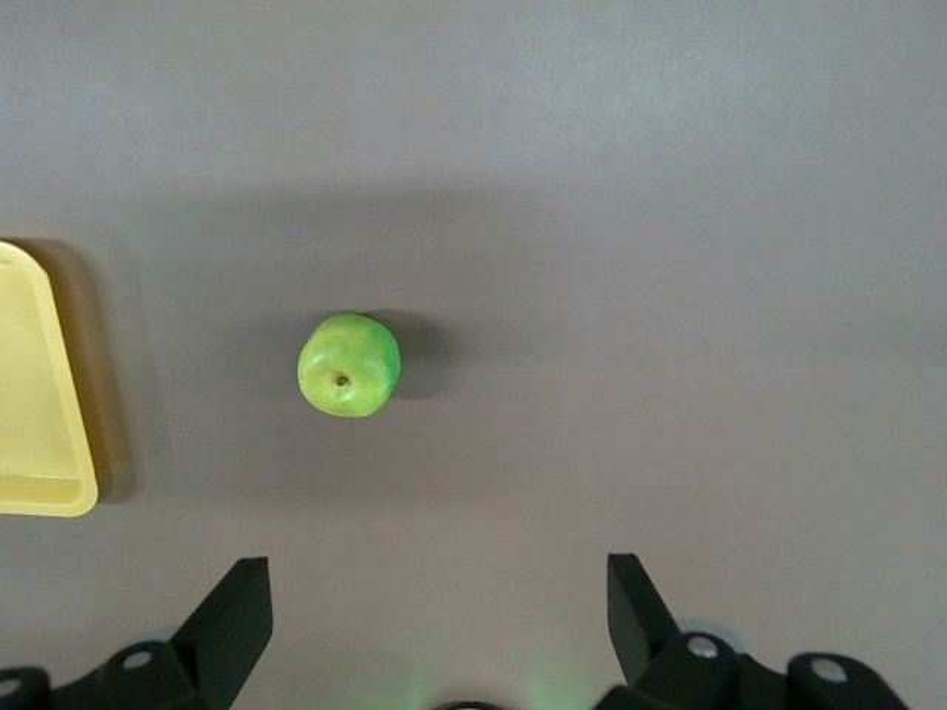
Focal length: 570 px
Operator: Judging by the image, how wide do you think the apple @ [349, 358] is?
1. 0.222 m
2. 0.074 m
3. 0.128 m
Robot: 2.
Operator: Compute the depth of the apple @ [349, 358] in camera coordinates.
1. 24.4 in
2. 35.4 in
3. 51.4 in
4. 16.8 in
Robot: 4.
